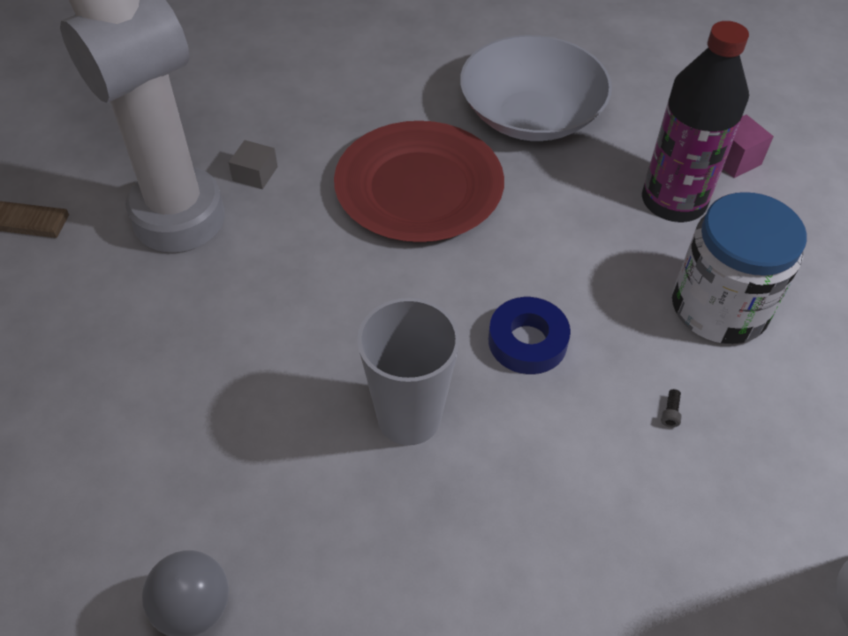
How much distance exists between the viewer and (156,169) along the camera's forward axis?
75.9 centimetres

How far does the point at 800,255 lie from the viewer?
70.9 cm

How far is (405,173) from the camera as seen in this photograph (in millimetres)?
881

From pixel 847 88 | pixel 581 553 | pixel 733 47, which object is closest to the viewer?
pixel 581 553

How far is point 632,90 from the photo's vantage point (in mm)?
965

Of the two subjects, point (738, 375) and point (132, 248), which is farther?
point (132, 248)

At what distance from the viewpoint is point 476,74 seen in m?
0.94

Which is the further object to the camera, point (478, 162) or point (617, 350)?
point (478, 162)

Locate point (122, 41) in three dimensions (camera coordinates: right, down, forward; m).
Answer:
(-0.221, -0.203, 0.655)

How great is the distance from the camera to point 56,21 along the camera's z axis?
102.9 centimetres

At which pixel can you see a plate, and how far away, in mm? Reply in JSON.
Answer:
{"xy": [419, 181], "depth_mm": 874}

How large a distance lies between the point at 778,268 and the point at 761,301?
37 millimetres

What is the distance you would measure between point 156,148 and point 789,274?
1.706 feet

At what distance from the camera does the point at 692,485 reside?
68.6 cm

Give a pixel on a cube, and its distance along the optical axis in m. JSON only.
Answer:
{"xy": [747, 147], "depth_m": 0.858}

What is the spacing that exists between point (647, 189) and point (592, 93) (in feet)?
0.46

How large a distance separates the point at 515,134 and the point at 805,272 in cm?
29.9

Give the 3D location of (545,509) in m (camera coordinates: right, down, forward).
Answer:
(0.092, 0.144, 0.674)

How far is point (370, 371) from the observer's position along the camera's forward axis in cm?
62.2
